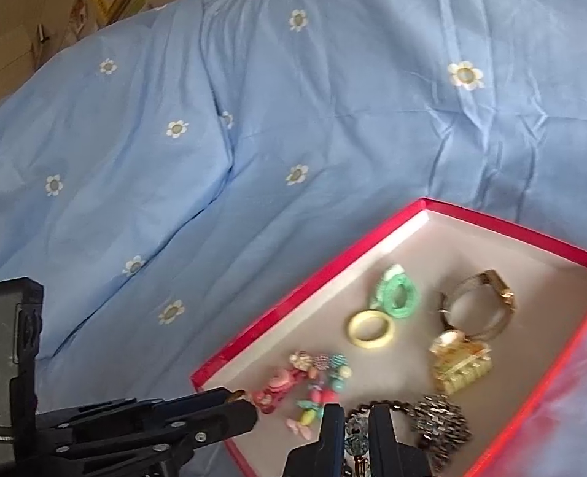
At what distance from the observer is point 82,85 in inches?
30.00

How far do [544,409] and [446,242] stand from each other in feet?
0.635

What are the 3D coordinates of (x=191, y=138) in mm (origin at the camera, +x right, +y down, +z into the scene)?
(-232, -230, 812)

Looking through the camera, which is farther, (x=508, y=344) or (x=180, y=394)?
(x=180, y=394)

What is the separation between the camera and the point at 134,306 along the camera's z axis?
22.55 inches

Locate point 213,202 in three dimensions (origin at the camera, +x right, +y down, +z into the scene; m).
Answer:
(-0.169, -0.080, 0.785)

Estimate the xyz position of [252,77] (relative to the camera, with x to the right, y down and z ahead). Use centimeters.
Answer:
(-9.3, -33.6, 73.4)

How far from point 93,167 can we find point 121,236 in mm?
193

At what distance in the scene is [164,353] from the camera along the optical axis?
1.380ft

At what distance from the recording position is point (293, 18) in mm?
611

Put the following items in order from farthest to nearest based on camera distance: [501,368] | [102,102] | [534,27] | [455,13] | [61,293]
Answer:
[102,102]
[61,293]
[455,13]
[534,27]
[501,368]

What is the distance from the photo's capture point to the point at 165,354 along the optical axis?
419 mm

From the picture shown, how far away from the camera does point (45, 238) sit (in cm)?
64.7

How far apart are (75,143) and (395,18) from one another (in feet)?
2.217

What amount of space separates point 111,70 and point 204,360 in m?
0.809

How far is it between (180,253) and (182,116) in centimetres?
35.7

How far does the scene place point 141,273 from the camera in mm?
664

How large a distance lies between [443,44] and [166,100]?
62.2 cm

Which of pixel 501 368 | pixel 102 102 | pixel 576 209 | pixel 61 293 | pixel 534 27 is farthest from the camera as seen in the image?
pixel 102 102

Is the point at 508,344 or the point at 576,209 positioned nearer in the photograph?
the point at 508,344

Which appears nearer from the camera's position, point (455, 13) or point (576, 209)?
point (576, 209)

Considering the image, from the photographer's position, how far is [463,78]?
17.12 inches

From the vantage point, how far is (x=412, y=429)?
20.1 cm
